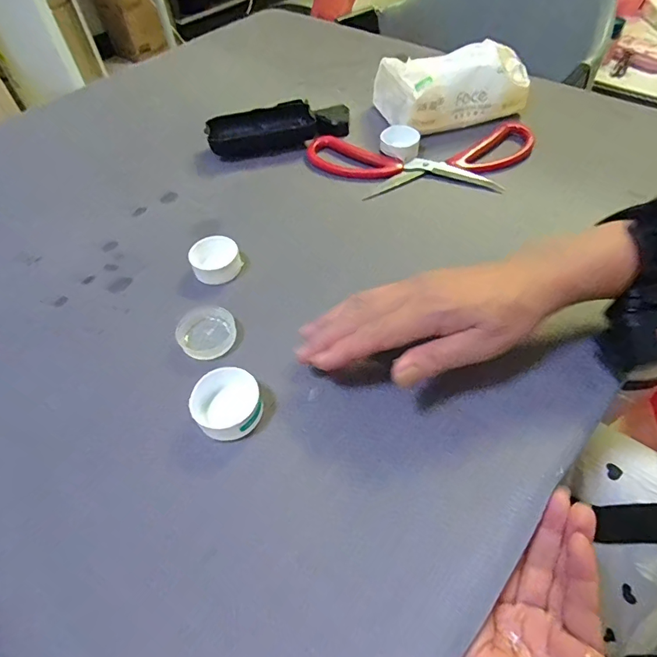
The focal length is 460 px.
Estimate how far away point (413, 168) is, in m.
0.435
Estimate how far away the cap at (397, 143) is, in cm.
44.6
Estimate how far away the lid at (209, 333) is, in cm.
32.9
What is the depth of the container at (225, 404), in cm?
28.2
